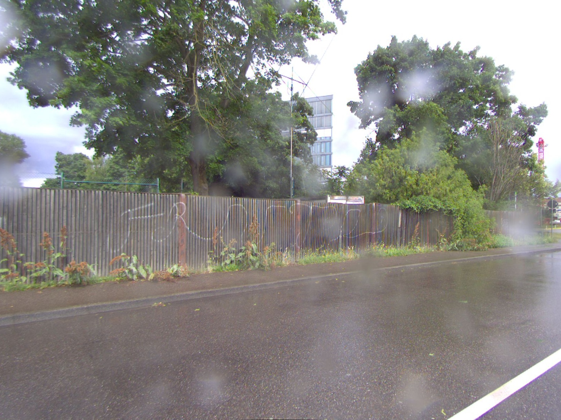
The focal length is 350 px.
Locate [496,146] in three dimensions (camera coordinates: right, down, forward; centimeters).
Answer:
(1454, -411, 2318)

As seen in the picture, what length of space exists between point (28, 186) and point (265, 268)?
19.5 feet

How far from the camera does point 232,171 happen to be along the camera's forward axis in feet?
98.6

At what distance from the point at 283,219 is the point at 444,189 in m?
12.4

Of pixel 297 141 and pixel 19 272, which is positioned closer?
pixel 19 272

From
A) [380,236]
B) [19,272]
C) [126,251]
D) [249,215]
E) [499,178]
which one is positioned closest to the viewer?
[19,272]

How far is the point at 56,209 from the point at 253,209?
202 inches

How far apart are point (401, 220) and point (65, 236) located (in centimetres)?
1265

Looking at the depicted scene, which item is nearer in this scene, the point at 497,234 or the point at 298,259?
the point at 298,259

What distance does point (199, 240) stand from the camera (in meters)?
9.69

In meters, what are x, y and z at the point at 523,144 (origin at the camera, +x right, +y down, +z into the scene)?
(19.65, -5.12, 27.92)

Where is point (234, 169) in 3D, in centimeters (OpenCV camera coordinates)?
(-429, -362, 3253)

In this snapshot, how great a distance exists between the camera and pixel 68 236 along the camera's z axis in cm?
783

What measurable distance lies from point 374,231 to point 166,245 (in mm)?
8573

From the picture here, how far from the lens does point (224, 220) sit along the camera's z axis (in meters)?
10.1

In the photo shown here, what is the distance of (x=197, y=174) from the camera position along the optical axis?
19.3 m

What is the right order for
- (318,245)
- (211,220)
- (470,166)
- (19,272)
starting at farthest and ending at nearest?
1. (470,166)
2. (318,245)
3. (211,220)
4. (19,272)

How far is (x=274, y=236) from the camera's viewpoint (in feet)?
36.5

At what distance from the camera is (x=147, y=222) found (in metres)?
8.88

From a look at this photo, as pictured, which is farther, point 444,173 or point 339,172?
point 339,172

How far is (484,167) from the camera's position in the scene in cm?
2434

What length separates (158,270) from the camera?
352 inches

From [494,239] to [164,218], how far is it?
58.5 ft
